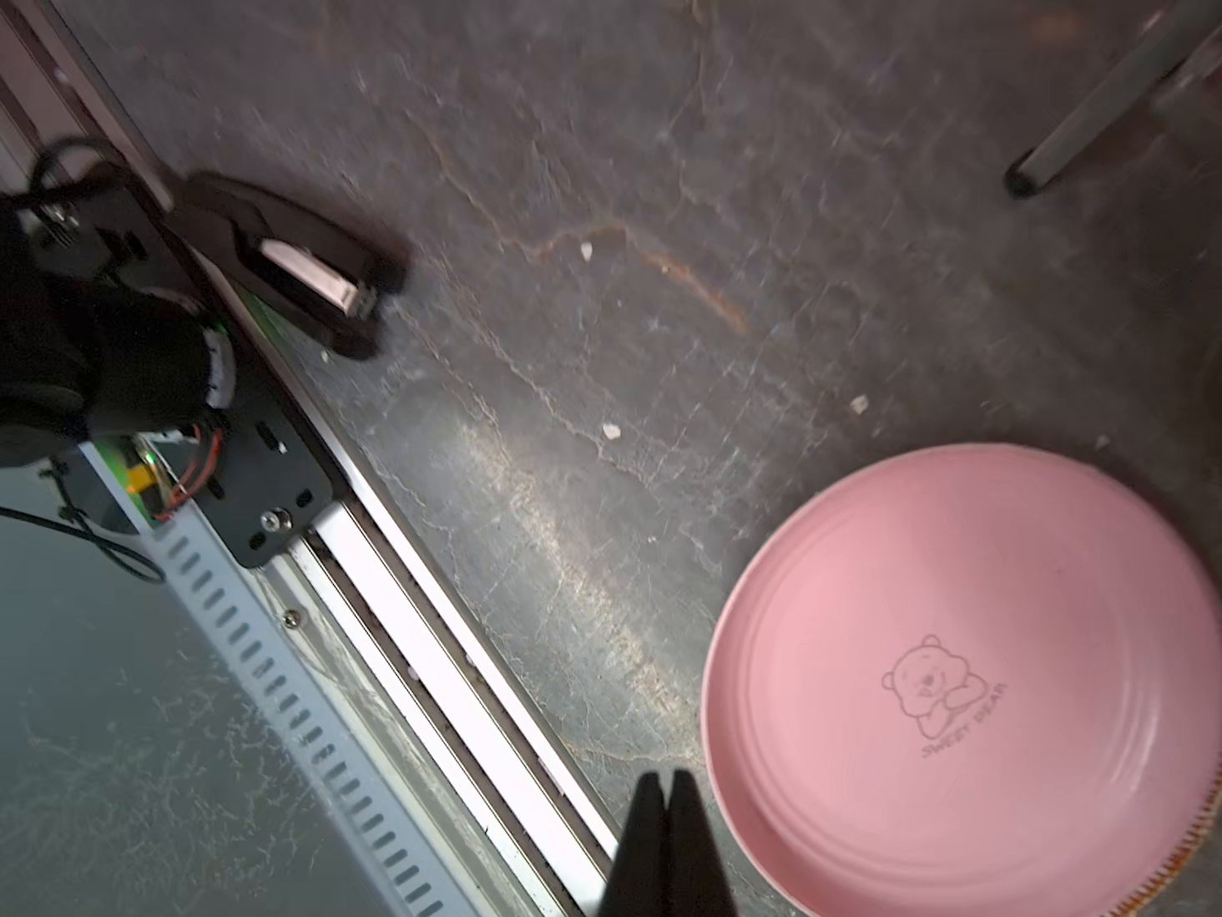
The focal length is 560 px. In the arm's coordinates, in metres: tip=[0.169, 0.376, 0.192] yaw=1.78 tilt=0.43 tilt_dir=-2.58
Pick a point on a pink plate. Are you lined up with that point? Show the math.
Pink plate: at (971, 718)
Spot straight below the gripper: (708, 571)
Error right in the picture ≈ 0.110 m
Error up in the picture ≈ -0.048 m
Picture right, in the arm's axes = (cos(yaw), sin(yaw)) = (cos(1.78), sin(1.78)) = (-0.208, 0.978)
Picture up, in the arm's axes = (-sin(yaw), cos(yaw)) = (-0.978, -0.208)
Move = error right × picture right + error up × picture up = 0.110 × (-0.208, 0.978) + (-0.048) × (-0.978, -0.208) = (0.024, 0.118) m
Target = tip + move = (0.169, 0.376) + (0.024, 0.118) = (0.193, 0.494) m
Distance to move = √(0.024² + 0.118²) = 0.120 m
Lined up (within 0.02 m)? 0.120 ≥ 0.02, so no
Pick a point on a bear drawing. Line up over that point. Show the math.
Bear drawing: at (931, 680)
Spot straight below the gripper: (708, 571)
Error right in the picture ≈ 0.094 m
Error up in the picture ≈ -0.033 m
Picture right, in the arm's axes = (cos(yaw), sin(yaw)) = (cos(1.78), sin(1.78)) = (-0.208, 0.978)
Picture up, in the arm's axes = (-sin(yaw), cos(yaw)) = (-0.978, -0.208)
Move = error right × picture right + error up × picture up = 0.094 × (-0.208, 0.978) + (-0.033) × (-0.978, -0.208) = (0.013, 0.099) m
Target = tip + move = (0.169, 0.376) + (0.013, 0.099) = (0.182, 0.475) m
Distance to move = √(0.013² + 0.099²) = 0.100 m
Lined up already (within 0.02 m)? 0.100 ≥ 0.02, so no
